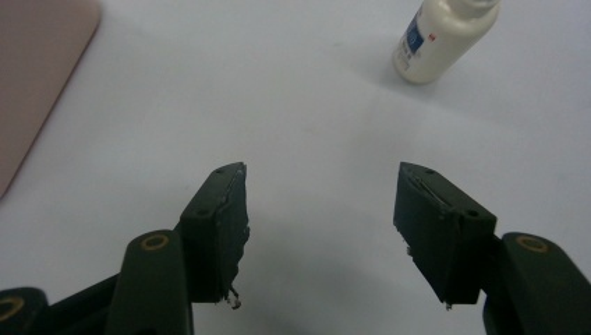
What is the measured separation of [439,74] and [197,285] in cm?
15.7

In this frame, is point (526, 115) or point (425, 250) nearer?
point (425, 250)

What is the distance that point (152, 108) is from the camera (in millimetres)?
174

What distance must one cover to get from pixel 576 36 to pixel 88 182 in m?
0.294

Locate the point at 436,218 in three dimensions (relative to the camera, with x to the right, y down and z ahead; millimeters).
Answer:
(35, 13, 75)

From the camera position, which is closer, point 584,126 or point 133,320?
point 133,320

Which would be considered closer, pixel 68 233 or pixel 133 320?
pixel 133 320

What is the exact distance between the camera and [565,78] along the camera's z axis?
0.174 m

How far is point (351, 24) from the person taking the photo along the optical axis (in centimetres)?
18.0

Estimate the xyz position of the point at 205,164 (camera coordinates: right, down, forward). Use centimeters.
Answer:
(-5.0, -0.2, 17.0)

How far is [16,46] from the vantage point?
0.140m

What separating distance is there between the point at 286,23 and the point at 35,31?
0.417 feet

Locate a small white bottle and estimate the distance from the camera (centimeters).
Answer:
[443, 39], 13.0 centimeters

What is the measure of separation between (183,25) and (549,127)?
22.1 centimetres

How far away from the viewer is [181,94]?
17.5 cm

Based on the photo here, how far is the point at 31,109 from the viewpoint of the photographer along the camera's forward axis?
0.159 m

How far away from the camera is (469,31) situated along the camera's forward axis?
12.3cm

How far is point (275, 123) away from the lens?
0.566ft
